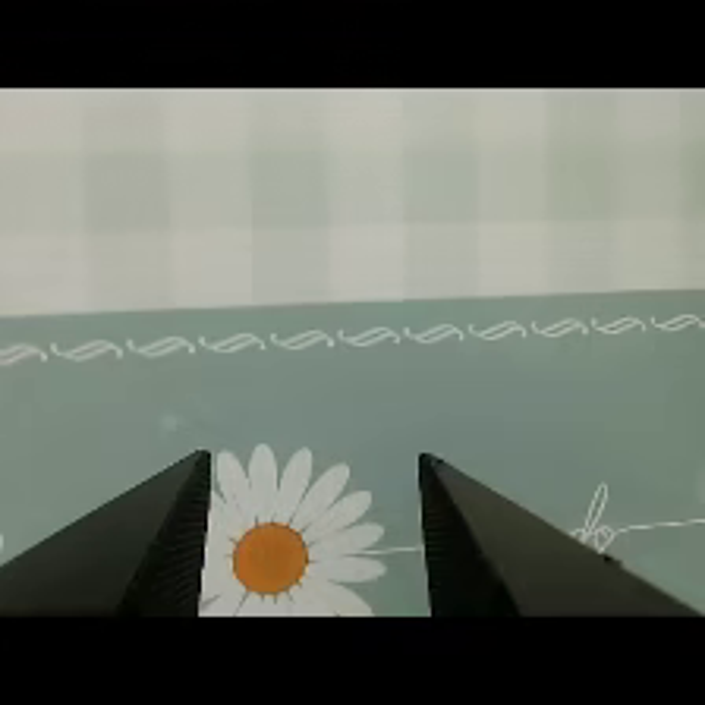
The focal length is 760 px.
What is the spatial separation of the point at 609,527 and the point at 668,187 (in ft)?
0.61

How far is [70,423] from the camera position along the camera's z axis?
361 mm

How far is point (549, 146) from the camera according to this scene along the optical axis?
396 millimetres

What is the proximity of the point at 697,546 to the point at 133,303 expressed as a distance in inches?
13.09

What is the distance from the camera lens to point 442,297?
0.39 m

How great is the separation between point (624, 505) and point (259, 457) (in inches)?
7.97

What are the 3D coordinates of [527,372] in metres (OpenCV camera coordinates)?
(0.105, 0.004, 0.401)

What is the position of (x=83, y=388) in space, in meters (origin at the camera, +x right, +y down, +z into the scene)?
(-0.117, 0.011, 0.361)

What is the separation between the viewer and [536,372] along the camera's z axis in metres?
0.40

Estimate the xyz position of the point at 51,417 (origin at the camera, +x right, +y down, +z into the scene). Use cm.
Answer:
(-13.1, 2.5, 35.9)

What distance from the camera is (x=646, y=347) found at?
16.20 inches

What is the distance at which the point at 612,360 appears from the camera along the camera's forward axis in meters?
0.41

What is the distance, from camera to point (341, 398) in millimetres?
383

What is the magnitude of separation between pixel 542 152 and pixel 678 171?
0.08m

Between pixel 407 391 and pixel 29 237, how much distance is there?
0.650 ft

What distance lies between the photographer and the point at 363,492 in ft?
1.27

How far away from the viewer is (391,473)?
1.278 ft
